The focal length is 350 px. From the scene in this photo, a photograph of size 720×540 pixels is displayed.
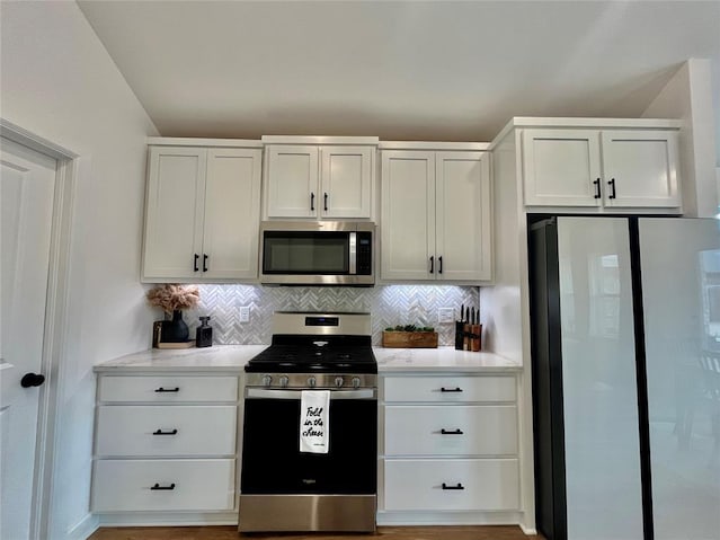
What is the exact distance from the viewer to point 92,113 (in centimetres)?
190

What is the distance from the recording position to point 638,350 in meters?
1.78

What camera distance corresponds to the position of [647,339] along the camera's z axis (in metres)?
1.77

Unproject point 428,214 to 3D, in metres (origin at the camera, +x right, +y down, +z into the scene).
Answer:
(0.49, -0.39, 2.48)

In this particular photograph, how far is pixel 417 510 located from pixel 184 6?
9.83 ft

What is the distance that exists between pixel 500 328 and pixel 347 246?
1.16 metres

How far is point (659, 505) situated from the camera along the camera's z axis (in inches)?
68.3

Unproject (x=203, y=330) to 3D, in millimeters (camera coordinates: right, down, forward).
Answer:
(-1145, 444, 2554)

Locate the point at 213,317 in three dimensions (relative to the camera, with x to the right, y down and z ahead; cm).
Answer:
(-113, 36, 269)

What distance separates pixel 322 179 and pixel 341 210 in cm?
25

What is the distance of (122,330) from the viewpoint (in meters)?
2.18

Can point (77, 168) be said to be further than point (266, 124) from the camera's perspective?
No

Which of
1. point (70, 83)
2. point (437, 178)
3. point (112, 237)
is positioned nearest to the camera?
point (70, 83)

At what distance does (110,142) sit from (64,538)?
6.87ft

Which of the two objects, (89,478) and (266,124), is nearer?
(89,478)

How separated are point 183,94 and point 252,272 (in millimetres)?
1251

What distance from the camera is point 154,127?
2545mm

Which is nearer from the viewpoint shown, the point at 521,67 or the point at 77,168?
the point at 77,168

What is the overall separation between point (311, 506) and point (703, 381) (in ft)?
6.96

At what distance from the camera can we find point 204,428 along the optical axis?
77.0 inches

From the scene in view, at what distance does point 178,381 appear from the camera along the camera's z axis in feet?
6.47

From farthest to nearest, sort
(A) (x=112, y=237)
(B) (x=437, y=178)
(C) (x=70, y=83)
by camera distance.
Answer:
(B) (x=437, y=178)
(A) (x=112, y=237)
(C) (x=70, y=83)

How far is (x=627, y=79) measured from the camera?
7.28ft
